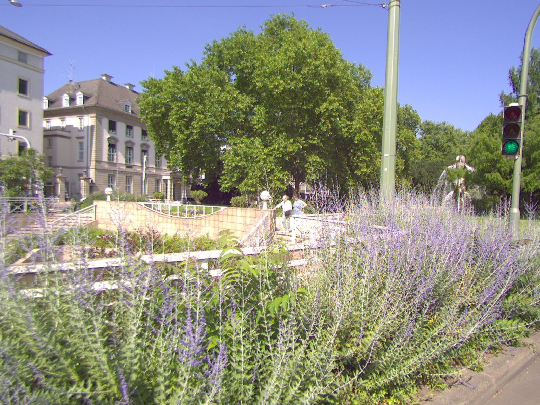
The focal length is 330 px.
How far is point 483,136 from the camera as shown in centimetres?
3112

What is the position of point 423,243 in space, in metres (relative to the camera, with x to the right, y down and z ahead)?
(1.24, 0.32, 2.63)

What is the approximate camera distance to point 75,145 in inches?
2062

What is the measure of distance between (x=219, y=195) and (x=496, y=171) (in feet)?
102

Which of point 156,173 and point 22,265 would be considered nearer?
point 22,265

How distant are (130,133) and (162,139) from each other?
21.8 metres

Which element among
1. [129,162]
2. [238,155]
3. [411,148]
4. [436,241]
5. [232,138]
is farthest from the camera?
[129,162]

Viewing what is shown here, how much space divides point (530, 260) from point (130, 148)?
198ft

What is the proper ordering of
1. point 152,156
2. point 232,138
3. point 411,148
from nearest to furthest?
point 232,138 < point 411,148 < point 152,156

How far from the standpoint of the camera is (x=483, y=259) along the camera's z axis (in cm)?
332

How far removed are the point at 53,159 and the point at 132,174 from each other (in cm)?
1112

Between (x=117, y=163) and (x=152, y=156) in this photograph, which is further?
(x=152, y=156)

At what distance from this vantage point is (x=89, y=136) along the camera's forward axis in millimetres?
50914

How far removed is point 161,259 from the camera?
14.3 m

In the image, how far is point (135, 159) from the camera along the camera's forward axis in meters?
57.8

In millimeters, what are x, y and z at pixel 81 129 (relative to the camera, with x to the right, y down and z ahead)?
(-28830, -10665, 51830)

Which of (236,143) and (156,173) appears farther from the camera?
(156,173)

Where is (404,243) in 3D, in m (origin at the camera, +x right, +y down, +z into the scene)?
(1.11, 0.33, 2.71)

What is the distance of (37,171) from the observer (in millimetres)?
20354

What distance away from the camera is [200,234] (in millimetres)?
16303

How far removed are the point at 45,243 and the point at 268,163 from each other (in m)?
16.7

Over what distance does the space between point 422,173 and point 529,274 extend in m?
66.5

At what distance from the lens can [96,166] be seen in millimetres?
51082
